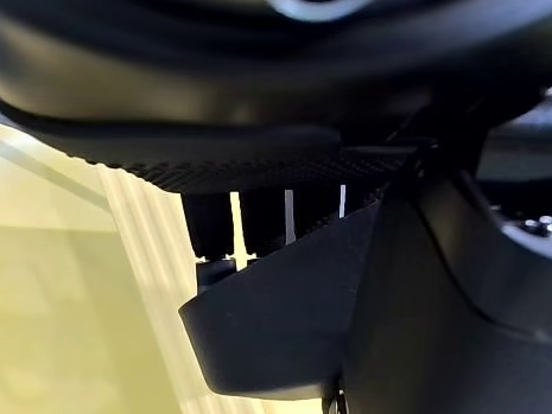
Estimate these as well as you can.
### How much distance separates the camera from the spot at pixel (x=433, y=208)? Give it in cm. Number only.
6.6

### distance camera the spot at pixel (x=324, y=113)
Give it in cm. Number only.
6.3

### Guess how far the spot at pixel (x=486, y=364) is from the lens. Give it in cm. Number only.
6.2

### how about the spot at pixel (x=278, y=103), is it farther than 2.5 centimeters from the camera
yep

